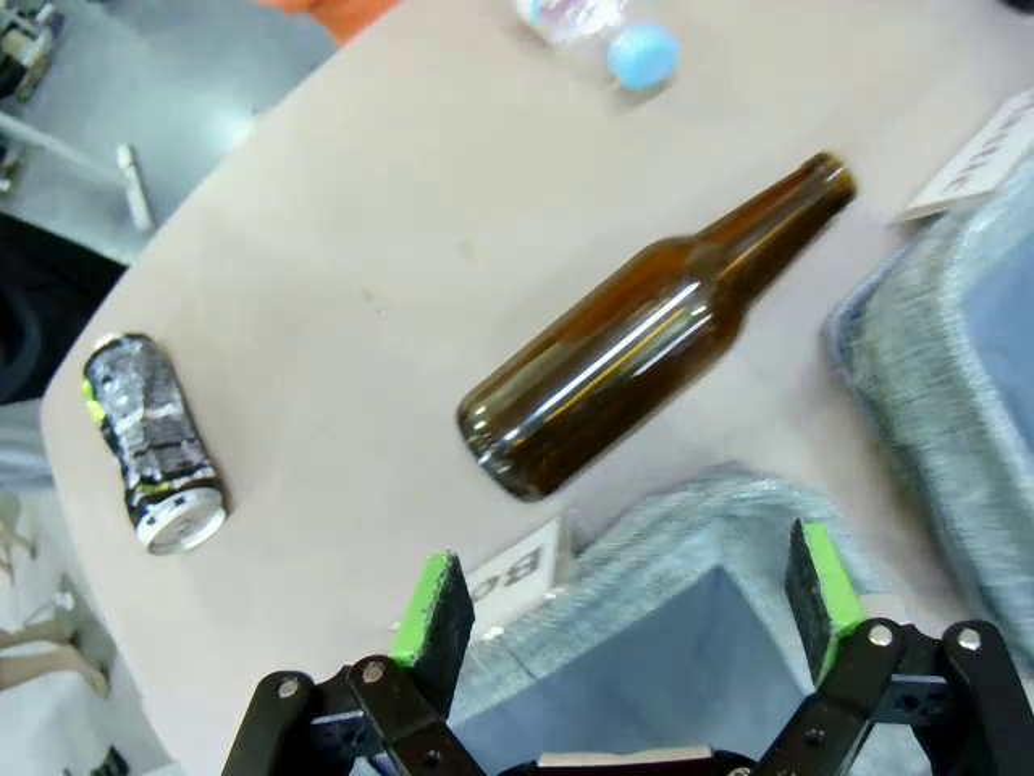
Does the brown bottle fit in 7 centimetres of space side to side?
Yes.

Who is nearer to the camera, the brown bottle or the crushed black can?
brown bottle

